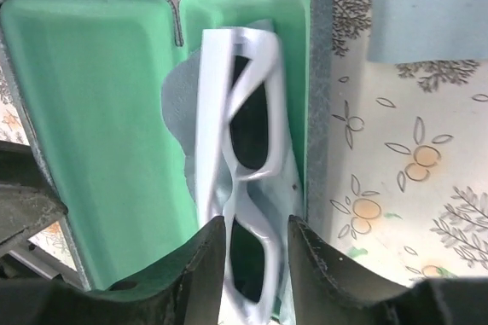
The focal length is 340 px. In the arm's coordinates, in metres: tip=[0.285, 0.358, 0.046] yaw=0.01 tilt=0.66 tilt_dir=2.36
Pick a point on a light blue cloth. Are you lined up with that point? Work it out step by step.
Light blue cloth: at (430, 17)
Spot straight below the gripper: (285, 196)
Gap right in the picture ≈ 0.055 m
Gap up in the picture ≈ 0.083 m
Picture right, in the arm's axes = (cos(yaw), sin(yaw)) = (cos(0.01), sin(0.01)) = (1.000, 0.010)
Picture up, in the arm's axes = (-sin(yaw), cos(yaw)) = (-0.010, 1.000)
Move = gap right × picture right + gap up × picture up = 0.055 × (1.000, 0.010) + 0.083 × (-0.010, 1.000) = (0.054, 0.084) m
Target = tip + move = (0.285, 0.358) + (0.054, 0.084) = (0.339, 0.442) m
Length of the move = √(0.054² + 0.084²) = 0.100 m
Lined up (within 0.02 m)? 0.100 ≥ 0.02, so no
